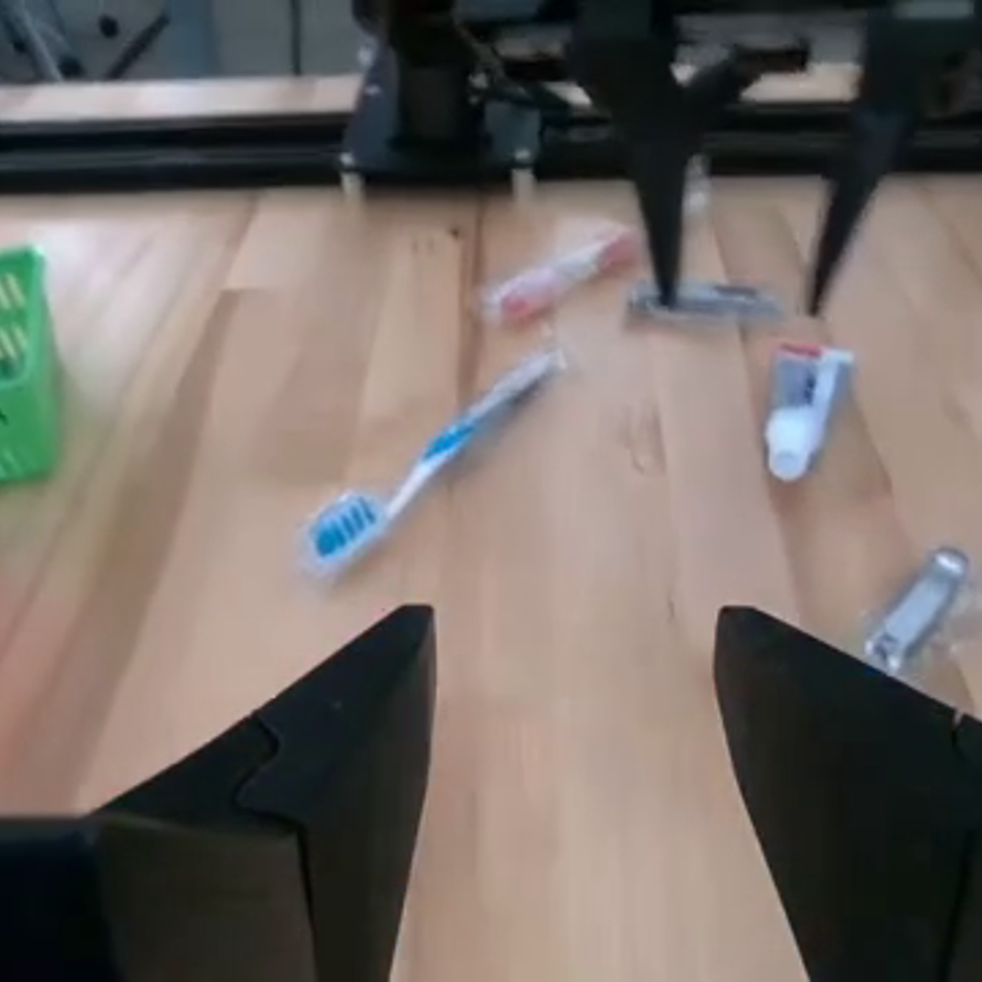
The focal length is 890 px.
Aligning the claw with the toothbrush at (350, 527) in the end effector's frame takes 6.9 centimeters left and 7.2 centimeters down.
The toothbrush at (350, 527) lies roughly 24.4 centimeters from the fingertips.
